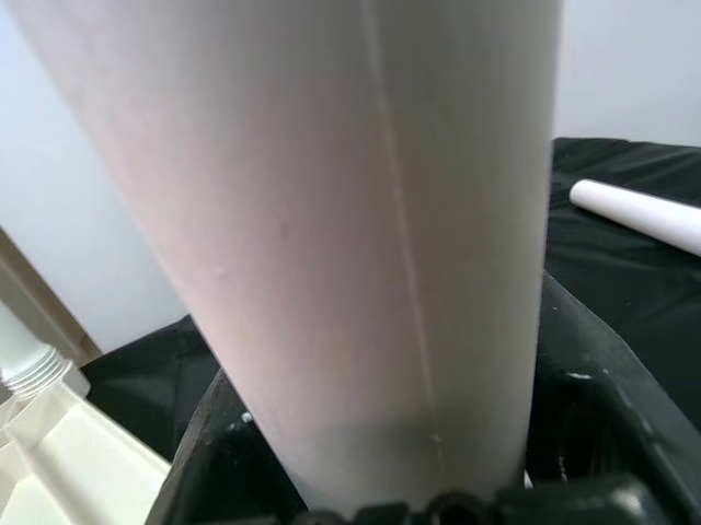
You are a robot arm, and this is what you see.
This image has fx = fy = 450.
### Tell me: the spot at pixel (214, 92) or the spot at pixel (233, 412), which is nearer the camera?
The spot at pixel (214, 92)

### How far off is the spot at pixel (227, 447) from whoever took this picture (cm)? No need to be exact.
Approx. 6 centimetres

### Find the distance between the spot at pixel (448, 74) and the camera. In cm, please. No need to be exact.
Approx. 4 centimetres

### Estimate the distance between the camera and the spot at pixel (230, 429). In cm, please. No need to be exact.
Approx. 6 centimetres

### depth from camera for the spot at pixel (264, 223)
In cm, please. No need to be exact.
Approx. 5 centimetres

### Can you tell how far the spot at pixel (445, 83) is from the camera (cm)? No need to be exact.
Approx. 4 centimetres

